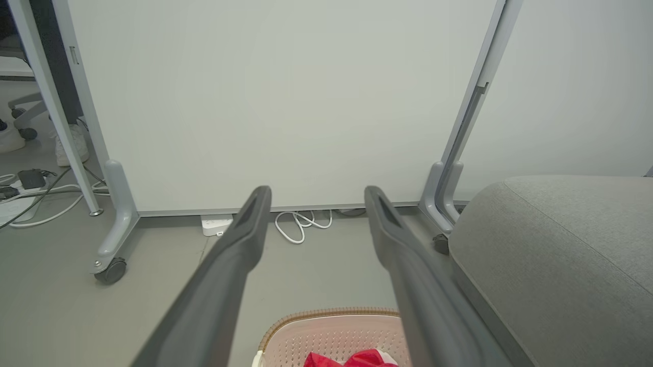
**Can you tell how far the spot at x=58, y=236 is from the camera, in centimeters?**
Roughly 68.5 cm

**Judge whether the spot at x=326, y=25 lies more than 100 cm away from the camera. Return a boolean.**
False

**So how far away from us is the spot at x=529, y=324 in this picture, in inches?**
Roughly 16.7 in

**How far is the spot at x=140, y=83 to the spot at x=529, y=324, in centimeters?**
Roughly 92.4 cm

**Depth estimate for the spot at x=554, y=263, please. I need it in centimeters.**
Roughly 39.6 cm

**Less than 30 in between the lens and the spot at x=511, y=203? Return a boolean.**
True

